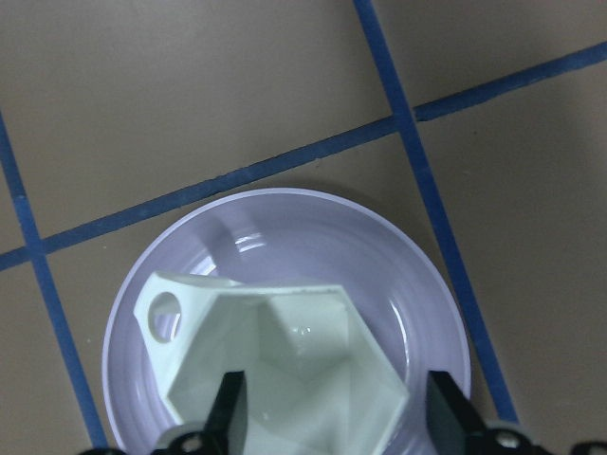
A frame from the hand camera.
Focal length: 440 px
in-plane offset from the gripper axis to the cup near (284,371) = 0.9 inches left; 1.0 inches down.
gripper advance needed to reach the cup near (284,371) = 2.8 inches.
